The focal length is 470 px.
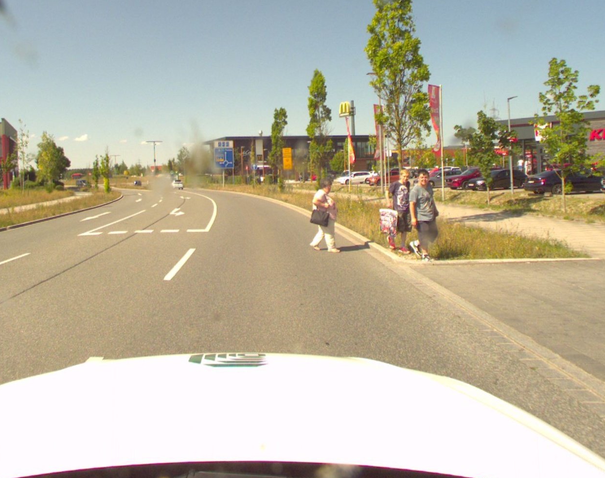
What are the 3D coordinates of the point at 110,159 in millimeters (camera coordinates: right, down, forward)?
(-21412, -8530, 48714)

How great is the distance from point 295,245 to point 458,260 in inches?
137

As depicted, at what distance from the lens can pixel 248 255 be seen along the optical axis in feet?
30.1

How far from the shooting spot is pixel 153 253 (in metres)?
9.16

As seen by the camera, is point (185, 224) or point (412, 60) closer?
point (412, 60)

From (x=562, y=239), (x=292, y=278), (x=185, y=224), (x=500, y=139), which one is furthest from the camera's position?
(x=500, y=139)

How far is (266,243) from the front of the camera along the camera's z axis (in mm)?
10751

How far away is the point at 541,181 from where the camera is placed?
28.6 m

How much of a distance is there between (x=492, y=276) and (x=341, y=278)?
6.97 ft

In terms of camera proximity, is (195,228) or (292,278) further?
(195,228)

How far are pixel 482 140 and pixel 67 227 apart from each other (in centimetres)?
1999

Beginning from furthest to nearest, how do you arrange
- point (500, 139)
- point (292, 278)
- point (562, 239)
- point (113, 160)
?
point (113, 160) > point (500, 139) > point (562, 239) > point (292, 278)

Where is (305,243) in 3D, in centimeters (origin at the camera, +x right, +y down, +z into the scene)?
(-3, 7, 1088)

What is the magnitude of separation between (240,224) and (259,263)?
6.63m

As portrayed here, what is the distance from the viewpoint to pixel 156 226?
14.2 meters

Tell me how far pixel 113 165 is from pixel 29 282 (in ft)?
152

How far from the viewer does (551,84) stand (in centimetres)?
1985

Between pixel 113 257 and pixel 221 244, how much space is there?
250 cm

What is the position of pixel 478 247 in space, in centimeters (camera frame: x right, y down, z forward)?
(308, 9, 940)

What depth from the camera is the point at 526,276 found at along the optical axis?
7.41 metres

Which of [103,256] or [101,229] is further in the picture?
[101,229]

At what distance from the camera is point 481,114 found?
2460cm

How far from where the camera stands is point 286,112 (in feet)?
110
